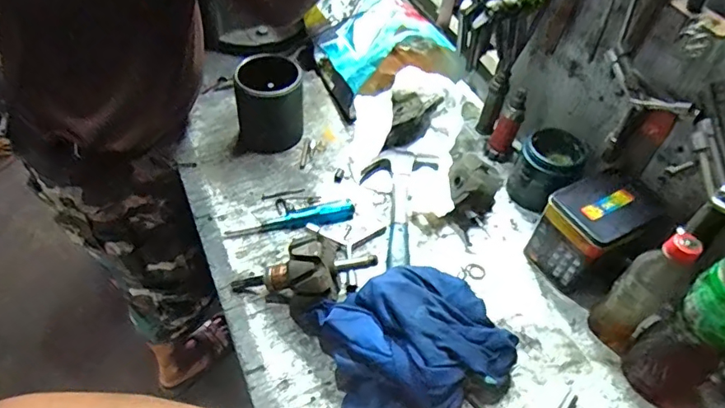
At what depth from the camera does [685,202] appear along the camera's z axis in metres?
0.681

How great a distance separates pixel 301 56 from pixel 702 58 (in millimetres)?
726

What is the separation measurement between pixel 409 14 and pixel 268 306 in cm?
59.8

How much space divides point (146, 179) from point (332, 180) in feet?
1.025

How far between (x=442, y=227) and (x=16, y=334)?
151.5 cm

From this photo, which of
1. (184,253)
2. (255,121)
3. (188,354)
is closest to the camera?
(255,121)

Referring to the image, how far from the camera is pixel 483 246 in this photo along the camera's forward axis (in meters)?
0.786

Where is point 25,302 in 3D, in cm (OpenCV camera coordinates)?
(-107.5, 31.3, 155.3)

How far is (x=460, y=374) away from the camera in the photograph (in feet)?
1.955

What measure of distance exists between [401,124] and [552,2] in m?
0.276

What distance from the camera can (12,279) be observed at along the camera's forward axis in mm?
1541

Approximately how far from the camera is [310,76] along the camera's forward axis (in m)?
1.046

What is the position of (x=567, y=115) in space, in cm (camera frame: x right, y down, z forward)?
(31.1, -13.4, 80.6)

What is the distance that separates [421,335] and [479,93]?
0.623 meters

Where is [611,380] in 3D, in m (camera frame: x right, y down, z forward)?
(0.316, 0.225, 0.663)

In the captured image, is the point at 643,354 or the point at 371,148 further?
the point at 371,148

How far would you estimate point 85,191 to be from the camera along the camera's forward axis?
2.650 ft

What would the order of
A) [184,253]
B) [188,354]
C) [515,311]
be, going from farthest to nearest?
[188,354] > [184,253] > [515,311]

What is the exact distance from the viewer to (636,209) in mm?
689

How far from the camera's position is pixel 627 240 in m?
0.690

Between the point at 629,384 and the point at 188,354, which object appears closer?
the point at 629,384

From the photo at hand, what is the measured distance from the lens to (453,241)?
31.07 inches

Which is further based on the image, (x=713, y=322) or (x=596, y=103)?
(x=596, y=103)
